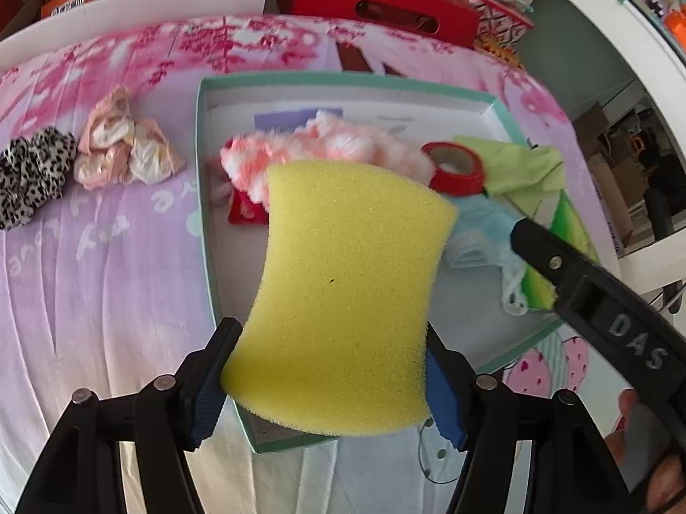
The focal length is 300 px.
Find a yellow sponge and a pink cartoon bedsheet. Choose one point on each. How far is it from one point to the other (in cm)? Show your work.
Yellow sponge: pixel (328, 356), depth ≈ 9.4 cm
Pink cartoon bedsheet: pixel (93, 297), depth ≈ 14.2 cm
Gap in the image plane ≈ 14.0 cm
Depth gap = 14.2 - 9.4 = 4.8 cm
Total distance = √(gap in the image plane² + depth gap²) = √(14.0² + 4.8²) = 14.8 cm
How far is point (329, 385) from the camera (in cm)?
9.2
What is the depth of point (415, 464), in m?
0.155
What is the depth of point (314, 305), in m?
0.099
